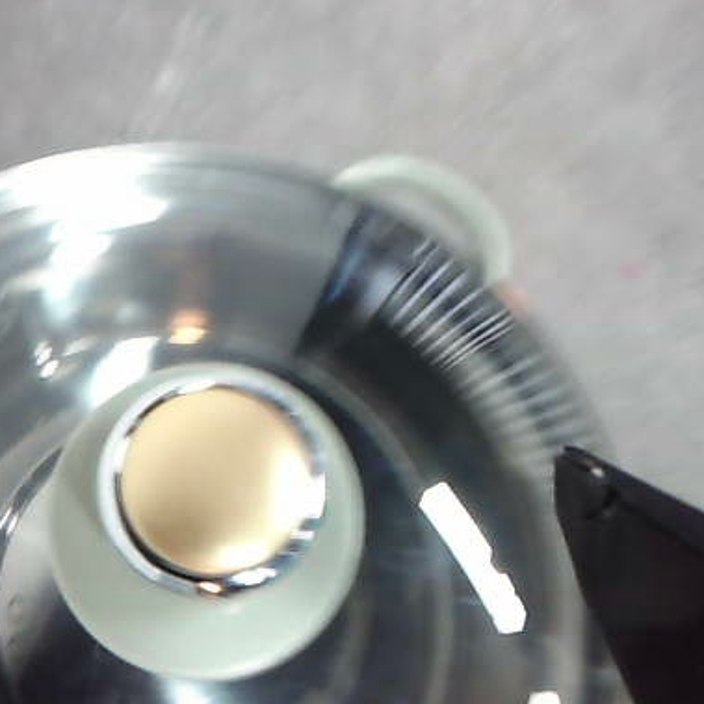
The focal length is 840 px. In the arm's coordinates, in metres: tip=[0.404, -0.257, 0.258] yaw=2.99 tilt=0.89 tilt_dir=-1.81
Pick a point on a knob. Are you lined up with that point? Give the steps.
Knob: at (218, 513)
Going straight down, the gripper lands at: (253, 545)
Offset right in the picture: about -0.007 m
Offset up in the picture: about 0.006 m
Picture right, in the arm's axes = (cos(yaw), sin(yaw)) = (cos(2.99), sin(2.99)) = (-0.989, 0.151)
Picture up, in the arm's axes = (-sin(yaw), cos(yaw)) = (-0.151, -0.989)
Move = offset right * picture right + offset up * picture up = -0.007 * (-0.989, 0.151) + 0.006 * (-0.151, -0.989) = (0.006, -0.007) m
New position = tip + move = (0.404, -0.257) + (0.006, -0.007) = (0.410, -0.264) m
Length of the move = sqrt(0.006^2 + (-0.007)^2) = 0.009 m
Lined up (within 0.02 m)? 0.009 < 0.02, so yes
